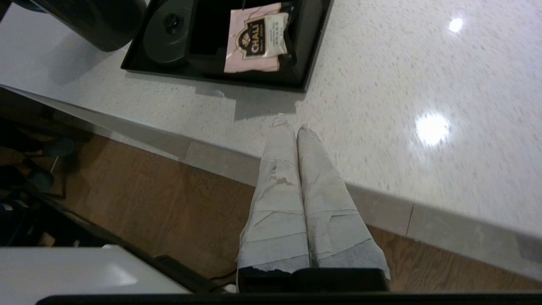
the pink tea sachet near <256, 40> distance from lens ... 32.2 cm.
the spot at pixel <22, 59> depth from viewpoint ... 63.6 cm.
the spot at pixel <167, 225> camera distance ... 148.3 cm.
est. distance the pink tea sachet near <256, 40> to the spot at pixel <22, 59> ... 65.5 cm.
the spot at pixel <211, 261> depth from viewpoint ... 133.3 cm.
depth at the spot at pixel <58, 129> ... 174.0 cm.
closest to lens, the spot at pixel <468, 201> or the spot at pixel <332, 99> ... The spot at pixel <468, 201>.
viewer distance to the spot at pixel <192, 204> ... 145.0 cm.
